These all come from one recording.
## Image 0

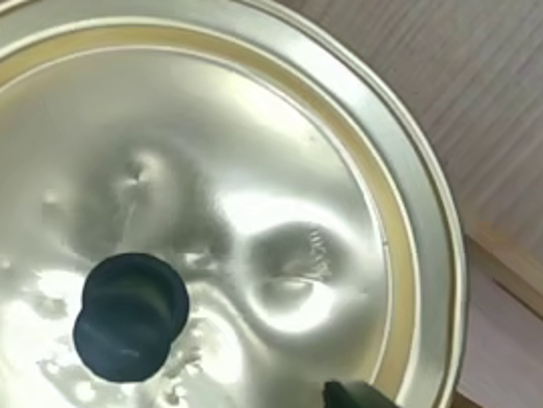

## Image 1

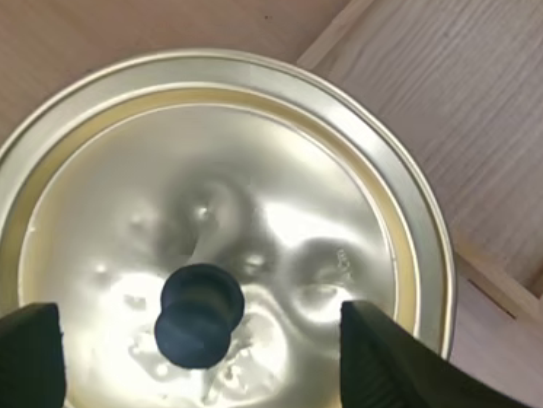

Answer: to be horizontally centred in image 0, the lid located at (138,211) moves right.
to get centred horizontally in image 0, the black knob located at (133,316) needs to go right.
